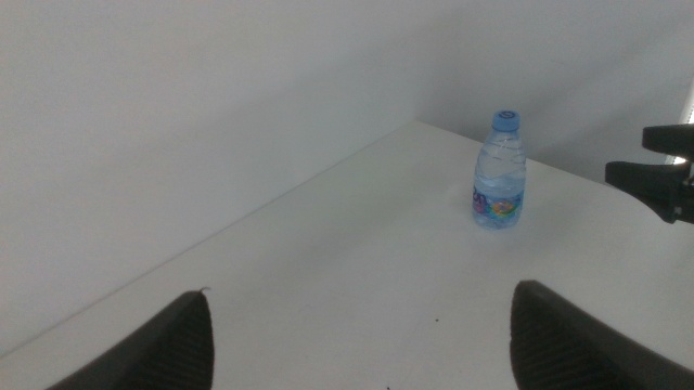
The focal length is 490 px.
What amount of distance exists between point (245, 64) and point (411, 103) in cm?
36.4

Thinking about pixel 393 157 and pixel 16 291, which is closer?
pixel 16 291

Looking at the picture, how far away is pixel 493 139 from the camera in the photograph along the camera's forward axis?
602 millimetres

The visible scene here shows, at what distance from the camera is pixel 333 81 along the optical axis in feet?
2.484

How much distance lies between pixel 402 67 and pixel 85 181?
528 millimetres

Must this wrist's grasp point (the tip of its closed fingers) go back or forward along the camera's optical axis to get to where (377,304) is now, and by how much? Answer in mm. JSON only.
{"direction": "forward", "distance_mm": 465}

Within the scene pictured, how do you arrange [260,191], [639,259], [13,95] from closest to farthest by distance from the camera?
[13,95] → [639,259] → [260,191]

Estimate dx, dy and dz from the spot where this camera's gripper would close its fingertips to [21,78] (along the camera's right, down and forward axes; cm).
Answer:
(-32.7, -14.5, 36.0)

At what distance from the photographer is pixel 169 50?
0.566 m

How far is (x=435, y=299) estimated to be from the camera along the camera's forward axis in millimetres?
579

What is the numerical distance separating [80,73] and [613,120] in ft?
2.558

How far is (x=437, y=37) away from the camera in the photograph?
878 mm

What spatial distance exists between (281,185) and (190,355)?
68.3cm

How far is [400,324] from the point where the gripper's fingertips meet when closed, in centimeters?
45.6

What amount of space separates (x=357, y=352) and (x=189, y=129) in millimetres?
346

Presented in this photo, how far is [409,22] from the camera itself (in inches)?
32.11

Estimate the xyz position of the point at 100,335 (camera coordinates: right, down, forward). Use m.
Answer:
(-0.307, 0.168, 0.600)

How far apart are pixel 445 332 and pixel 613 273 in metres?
0.216

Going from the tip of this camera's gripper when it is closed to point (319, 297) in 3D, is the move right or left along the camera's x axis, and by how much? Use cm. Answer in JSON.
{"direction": "left", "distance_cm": 4.5}

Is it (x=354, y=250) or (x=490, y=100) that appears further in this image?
(x=490, y=100)

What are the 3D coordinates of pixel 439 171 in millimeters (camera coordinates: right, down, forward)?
(139, -41, 784)

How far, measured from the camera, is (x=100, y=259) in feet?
2.037

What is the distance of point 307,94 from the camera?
73.3 centimetres

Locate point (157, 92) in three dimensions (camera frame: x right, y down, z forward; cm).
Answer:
(-22.9, -12.3, 57.8)

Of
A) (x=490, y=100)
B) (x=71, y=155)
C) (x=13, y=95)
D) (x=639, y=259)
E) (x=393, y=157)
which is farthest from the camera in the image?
(x=490, y=100)

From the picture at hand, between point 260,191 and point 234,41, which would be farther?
point 260,191

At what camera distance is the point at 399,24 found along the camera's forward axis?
803mm
